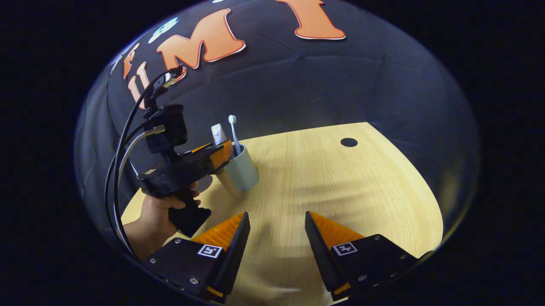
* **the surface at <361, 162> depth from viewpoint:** 27.6 centimetres.
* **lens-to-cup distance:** 29.0 centimetres.
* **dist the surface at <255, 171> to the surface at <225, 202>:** 11.0 centimetres.
